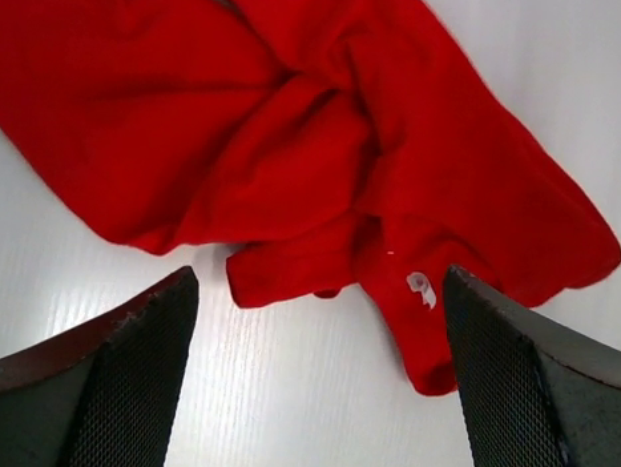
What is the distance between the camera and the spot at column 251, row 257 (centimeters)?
around 29.3cm
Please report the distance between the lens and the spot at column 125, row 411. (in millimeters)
around 97mm
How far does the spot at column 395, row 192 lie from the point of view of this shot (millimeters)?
around 298mm
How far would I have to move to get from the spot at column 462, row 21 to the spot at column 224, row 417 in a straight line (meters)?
around 0.324m
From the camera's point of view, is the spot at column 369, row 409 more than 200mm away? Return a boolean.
true
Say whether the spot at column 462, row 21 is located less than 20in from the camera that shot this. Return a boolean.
true
